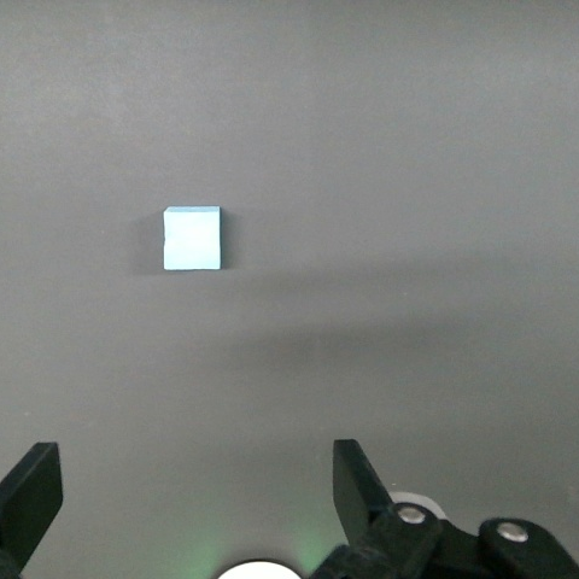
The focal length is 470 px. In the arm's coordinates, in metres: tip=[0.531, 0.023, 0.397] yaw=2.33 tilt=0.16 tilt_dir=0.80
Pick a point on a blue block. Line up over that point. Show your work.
Blue block: pixel (193, 238)
Spot straight below the gripper: (216, 263)
Offset right in the picture ~ -0.022 m
Offset up in the picture ~ 0.038 m
Picture right, in the arm's axes = (cos(yaw), sin(yaw)) = (cos(2.33), sin(2.33)) = (-0.688, 0.725)
Picture up, in the arm's axes = (-sin(yaw), cos(yaw)) = (-0.725, -0.688)
Move = offset right * picture right + offset up * picture up = -0.022 * (-0.688, 0.725) + 0.038 * (-0.725, -0.688) = (-0.012, -0.042) m
New position = tip + move = (0.531, 0.023) + (-0.012, -0.042) = (0.519, -0.019) m
Length of the move = sqrt((-0.012)**2 + (-0.042)**2) = 0.044 m
Lined up before moving (within 0.02 m)? 0.044 >= 0.02, so no
